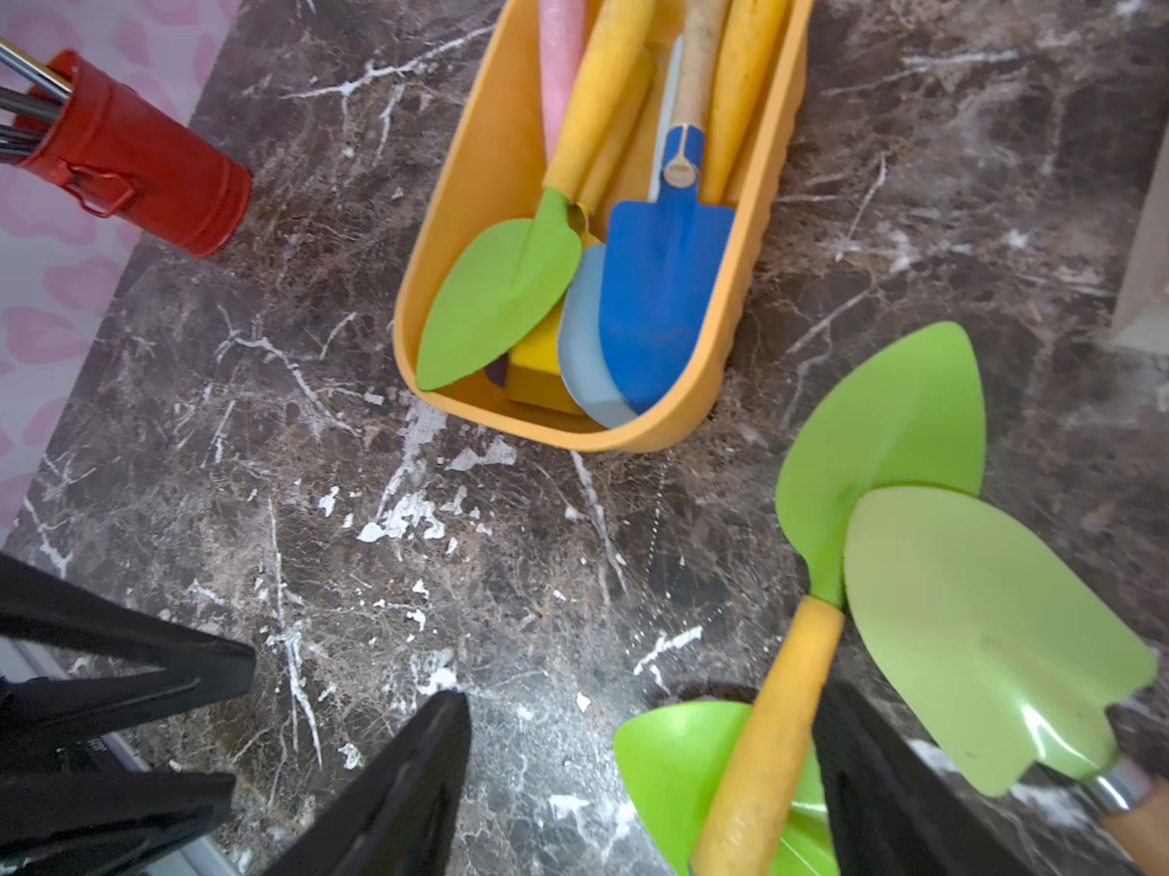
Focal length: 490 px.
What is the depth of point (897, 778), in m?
0.070
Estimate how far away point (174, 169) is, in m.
0.402
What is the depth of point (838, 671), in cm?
19.8
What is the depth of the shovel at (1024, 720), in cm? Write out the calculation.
Real span ≈ 7.2 cm
Endpoints: (966, 778), (1123, 623)
Span in pixels = √((1123 − 966)² + (778 − 623)²) = 221 px
Depth = focal length × real span ÷ span in pixels = 490 × 7.2 ÷ 221 = 16.0 cm
